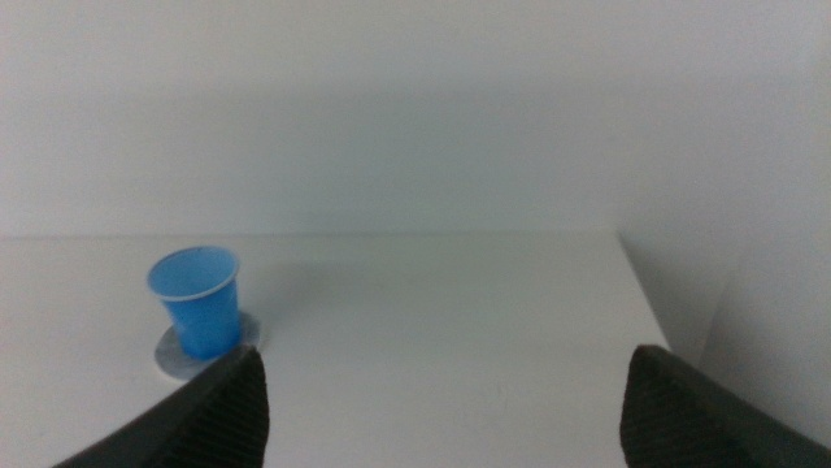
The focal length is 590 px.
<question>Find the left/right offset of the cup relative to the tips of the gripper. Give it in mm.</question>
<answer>About 193 mm left.</answer>
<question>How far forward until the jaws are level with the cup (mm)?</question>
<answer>346 mm.</answer>
